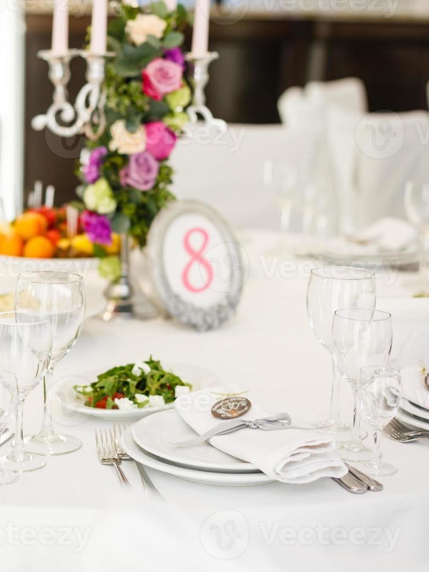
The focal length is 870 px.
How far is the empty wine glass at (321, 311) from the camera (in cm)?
124.4
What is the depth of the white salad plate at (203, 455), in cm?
110.3
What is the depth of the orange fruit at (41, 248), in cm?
183.4
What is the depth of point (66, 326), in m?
1.170
